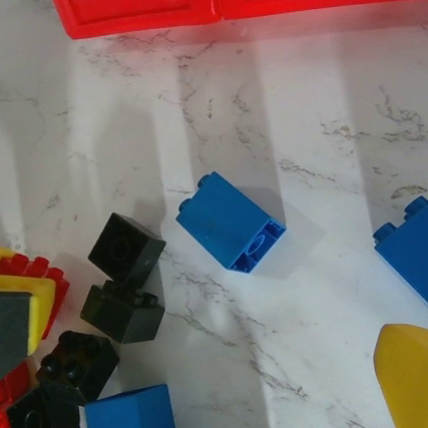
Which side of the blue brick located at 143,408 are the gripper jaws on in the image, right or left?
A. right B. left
A.
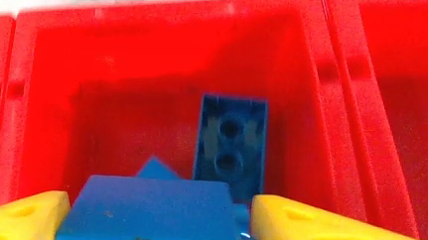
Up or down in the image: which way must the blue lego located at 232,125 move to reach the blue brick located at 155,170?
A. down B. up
A.
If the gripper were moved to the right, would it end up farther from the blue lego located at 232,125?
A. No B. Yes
A.
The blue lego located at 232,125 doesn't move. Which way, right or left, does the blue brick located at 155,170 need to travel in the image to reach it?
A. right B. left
A.
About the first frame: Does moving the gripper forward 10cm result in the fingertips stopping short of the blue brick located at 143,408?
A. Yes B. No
B.
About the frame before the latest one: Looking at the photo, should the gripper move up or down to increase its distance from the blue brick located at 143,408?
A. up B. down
A.
